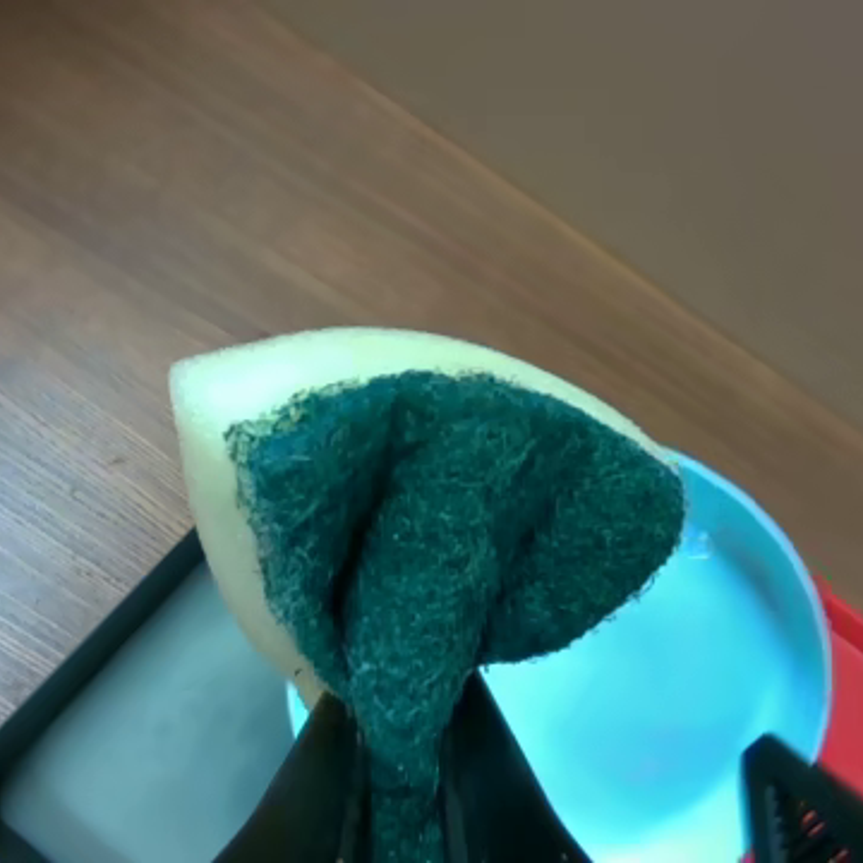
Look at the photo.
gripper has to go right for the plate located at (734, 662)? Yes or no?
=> yes
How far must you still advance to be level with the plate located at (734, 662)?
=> It's 14.1cm.
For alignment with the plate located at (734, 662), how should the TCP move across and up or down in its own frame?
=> The gripper should go 11.6cm to the right and 12.3cm down.
